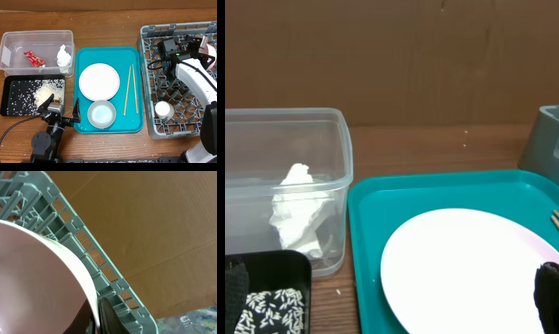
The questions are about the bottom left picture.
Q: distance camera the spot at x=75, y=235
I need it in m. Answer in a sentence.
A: From the viewpoint of this photo, the spot at x=75, y=235 is 0.359 m away.
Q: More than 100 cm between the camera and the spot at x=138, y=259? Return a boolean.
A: false
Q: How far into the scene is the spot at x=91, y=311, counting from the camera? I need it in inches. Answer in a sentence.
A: Seen from the camera, the spot at x=91, y=311 lies at a depth of 2.9 in.
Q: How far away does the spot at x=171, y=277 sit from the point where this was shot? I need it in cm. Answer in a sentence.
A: Seen from the camera, the spot at x=171, y=277 lies at a depth of 52.9 cm.
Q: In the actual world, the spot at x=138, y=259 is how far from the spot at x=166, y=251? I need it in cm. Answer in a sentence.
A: The straight-line distance between the spot at x=138, y=259 and the spot at x=166, y=251 is 9.7 cm.
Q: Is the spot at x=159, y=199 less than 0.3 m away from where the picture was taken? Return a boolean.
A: false
